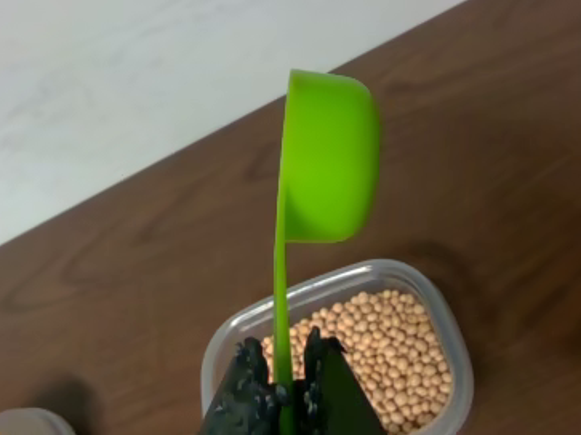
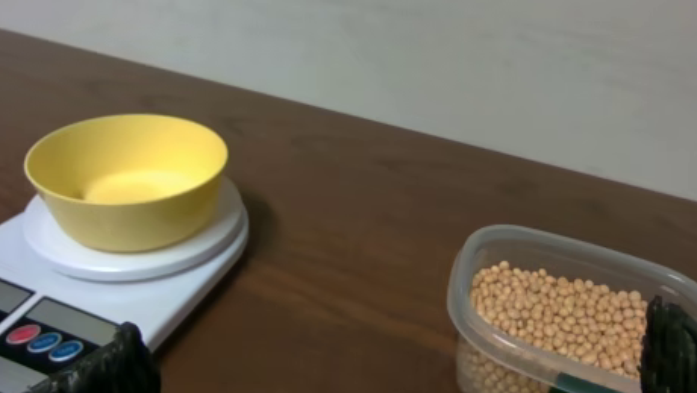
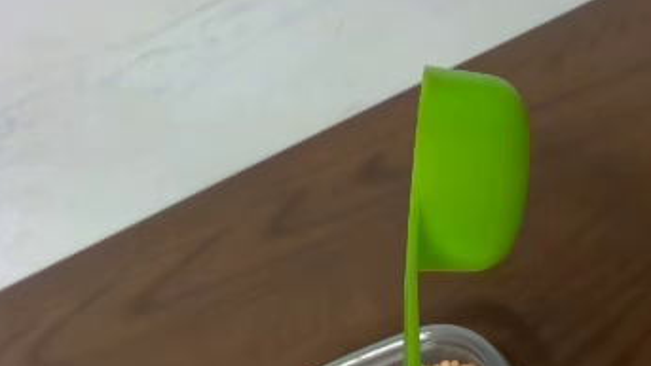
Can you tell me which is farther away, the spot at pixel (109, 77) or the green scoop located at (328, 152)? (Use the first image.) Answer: spot at pixel (109, 77)
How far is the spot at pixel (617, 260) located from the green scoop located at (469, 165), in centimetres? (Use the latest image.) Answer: 32.1
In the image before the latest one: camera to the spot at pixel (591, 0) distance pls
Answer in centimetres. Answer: 50.7
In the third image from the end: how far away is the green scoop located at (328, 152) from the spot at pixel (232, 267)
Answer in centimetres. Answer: 37.0
